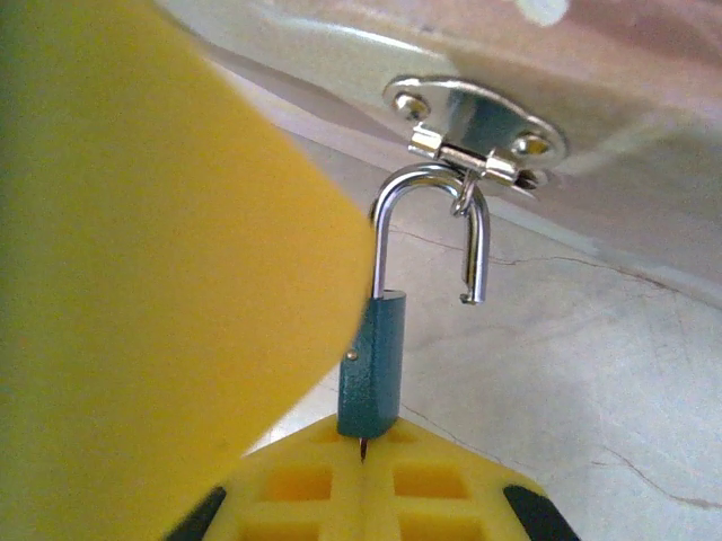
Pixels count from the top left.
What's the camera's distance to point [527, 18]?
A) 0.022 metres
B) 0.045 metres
B
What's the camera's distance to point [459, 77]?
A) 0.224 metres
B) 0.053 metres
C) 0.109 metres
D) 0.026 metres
B
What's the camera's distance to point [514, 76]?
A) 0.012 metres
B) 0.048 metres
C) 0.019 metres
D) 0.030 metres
B
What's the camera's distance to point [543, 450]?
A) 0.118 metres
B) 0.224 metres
A
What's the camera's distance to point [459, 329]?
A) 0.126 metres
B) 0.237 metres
A
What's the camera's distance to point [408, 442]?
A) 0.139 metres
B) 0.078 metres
B
